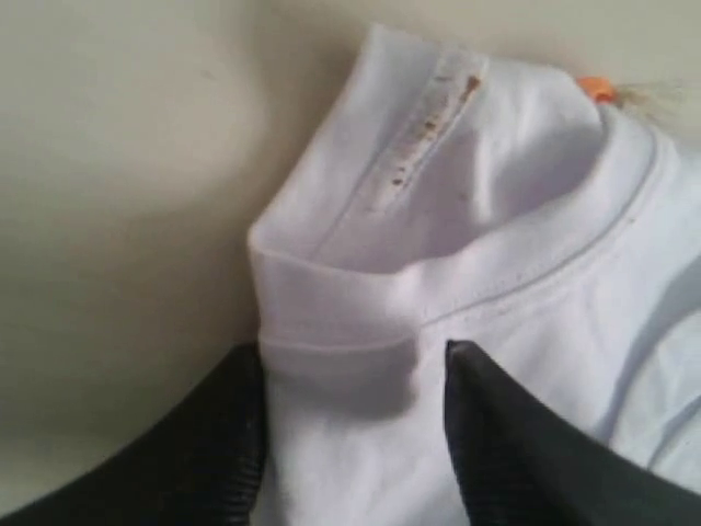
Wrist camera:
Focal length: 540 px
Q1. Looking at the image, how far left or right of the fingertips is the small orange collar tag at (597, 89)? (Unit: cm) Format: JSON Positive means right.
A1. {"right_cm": 7}

